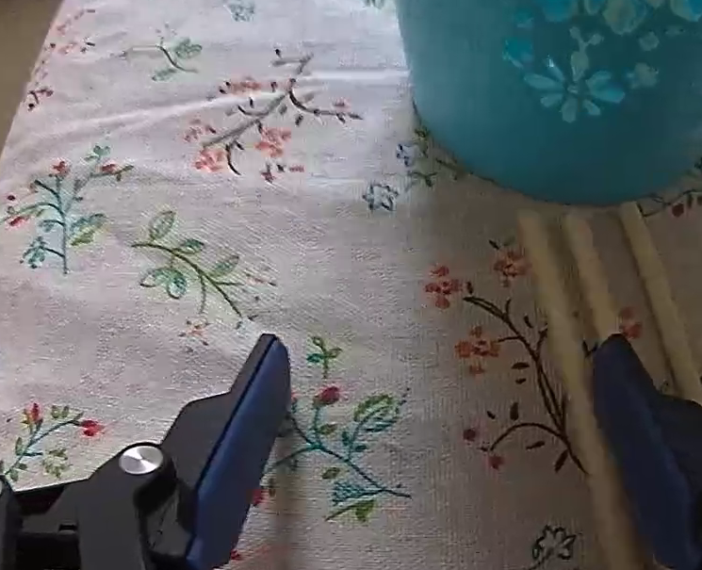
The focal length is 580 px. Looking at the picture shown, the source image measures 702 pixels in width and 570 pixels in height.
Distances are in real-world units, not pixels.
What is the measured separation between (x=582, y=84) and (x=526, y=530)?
0.096 meters

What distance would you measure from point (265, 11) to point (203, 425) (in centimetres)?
16.8

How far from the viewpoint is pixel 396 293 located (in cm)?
14.5

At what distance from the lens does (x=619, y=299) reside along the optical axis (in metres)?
0.134

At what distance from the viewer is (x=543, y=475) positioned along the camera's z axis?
0.118 meters

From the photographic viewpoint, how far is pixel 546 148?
0.131 m

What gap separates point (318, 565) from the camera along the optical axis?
11.6cm

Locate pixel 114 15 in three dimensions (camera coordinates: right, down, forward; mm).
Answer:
(-106, -110, 216)

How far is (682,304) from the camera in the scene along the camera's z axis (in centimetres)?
13.1

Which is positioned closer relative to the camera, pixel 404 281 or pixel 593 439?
pixel 593 439

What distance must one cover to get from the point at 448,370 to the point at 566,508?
0.138ft

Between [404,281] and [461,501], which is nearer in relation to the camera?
[461,501]

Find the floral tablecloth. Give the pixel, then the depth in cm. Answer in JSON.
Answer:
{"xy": [217, 244], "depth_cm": 15.8}

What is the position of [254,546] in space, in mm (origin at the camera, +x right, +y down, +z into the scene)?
(-23, 59, 120)

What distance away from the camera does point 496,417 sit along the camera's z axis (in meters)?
0.126

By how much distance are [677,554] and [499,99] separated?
10.1 cm

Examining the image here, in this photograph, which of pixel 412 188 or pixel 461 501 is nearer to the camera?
pixel 461 501

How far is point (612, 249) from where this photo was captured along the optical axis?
14.1 cm
